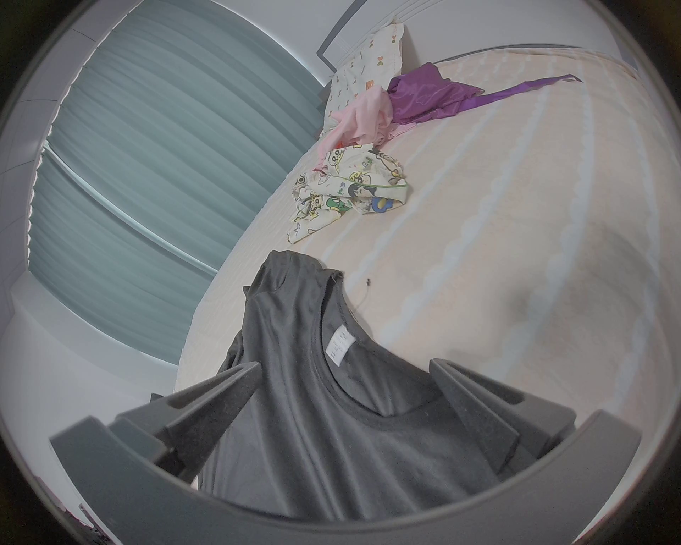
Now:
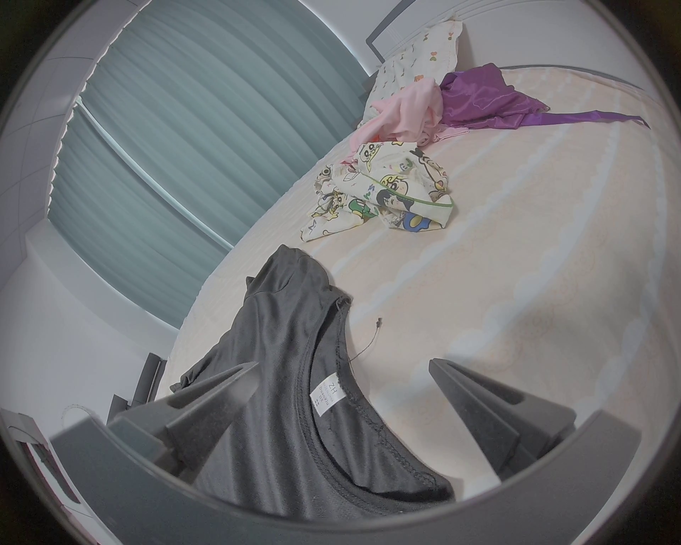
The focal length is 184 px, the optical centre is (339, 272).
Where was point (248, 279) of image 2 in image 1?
[245, 288]
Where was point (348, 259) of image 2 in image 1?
[333, 246]
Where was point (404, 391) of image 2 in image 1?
[399, 322]
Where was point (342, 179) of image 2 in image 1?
[316, 183]
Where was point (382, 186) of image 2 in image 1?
[351, 182]
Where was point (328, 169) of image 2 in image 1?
[302, 178]
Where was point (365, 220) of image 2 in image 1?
[342, 214]
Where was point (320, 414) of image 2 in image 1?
[338, 364]
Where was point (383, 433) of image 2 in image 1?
[393, 361]
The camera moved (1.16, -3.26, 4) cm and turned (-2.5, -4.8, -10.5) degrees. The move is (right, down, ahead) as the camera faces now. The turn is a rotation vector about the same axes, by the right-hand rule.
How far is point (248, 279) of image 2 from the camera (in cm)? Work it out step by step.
Same point in image 1: (245, 288)
Lens distortion: too large to triangulate
Depth: about 36.9 cm
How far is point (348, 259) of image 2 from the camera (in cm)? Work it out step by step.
Same point in image 1: (333, 246)
Lens distortion: small
With the camera's turn undone = (333, 246) rotated by (2.5, 4.8, 10.5) degrees = (354, 238)
Parallax in y = 238 - 259 = -21 px
Pixels from centre = 238 - 272 = -34 px
Depth = (focal length * move down - pixels from centre * move ahead) / parallax = (184 * (-3.26) - (-34) * 4) / (-21) = (-599.84 - (-136)) / (-21) = -463.84 / (-21) = 22.1 cm
